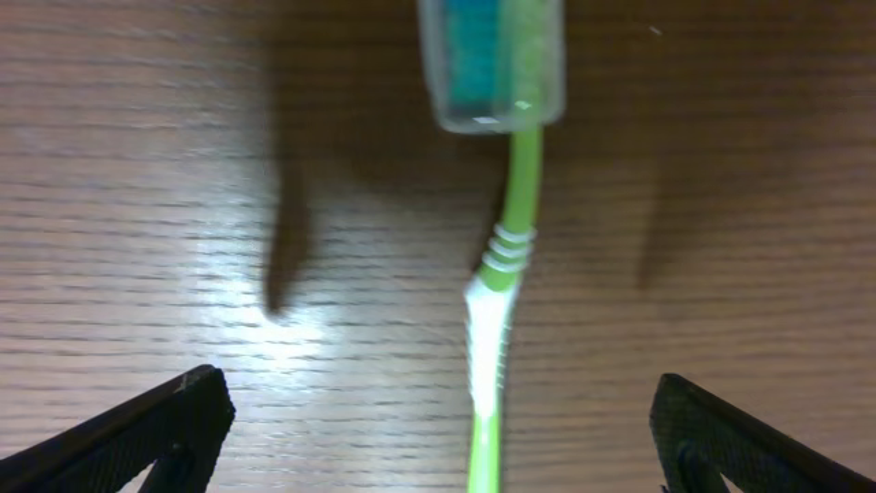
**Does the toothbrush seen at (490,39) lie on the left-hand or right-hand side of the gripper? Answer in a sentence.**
Relative to the gripper, the toothbrush seen at (490,39) is on the right.

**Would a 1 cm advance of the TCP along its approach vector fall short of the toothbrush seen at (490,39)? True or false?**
true

